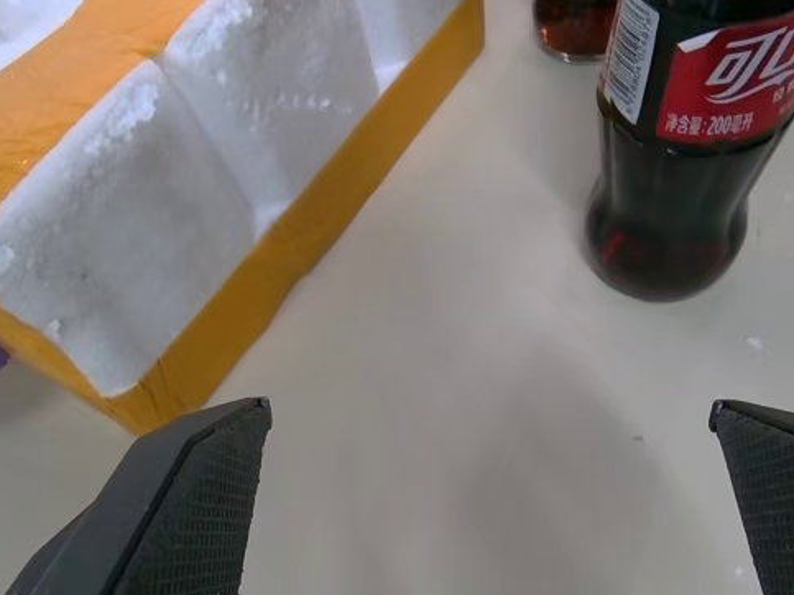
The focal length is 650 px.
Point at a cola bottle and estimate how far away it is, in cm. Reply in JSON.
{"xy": [707, 56], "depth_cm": 15.2}
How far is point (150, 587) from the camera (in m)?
0.063
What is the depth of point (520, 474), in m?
0.213
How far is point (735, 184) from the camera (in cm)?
18.7
